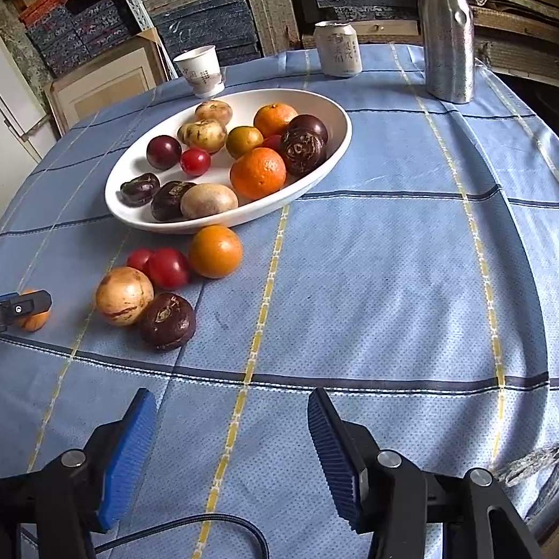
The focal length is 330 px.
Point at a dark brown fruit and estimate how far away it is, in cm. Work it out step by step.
Position in the image: (167, 324)
Edge pixels: (150, 345), (186, 300)
Span in the image = sqrt((186 - 150)**2 + (345 - 300)**2) = 58 px
Real span ~ 3.9 cm
Depth = focal length * real span / span in the image = 330 * 3.9 / 58 = 22.2 cm
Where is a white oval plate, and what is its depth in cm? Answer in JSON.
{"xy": [244, 104], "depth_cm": 35.6}
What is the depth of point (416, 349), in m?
0.17
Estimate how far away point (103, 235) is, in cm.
33.1
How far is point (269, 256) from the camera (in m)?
0.24
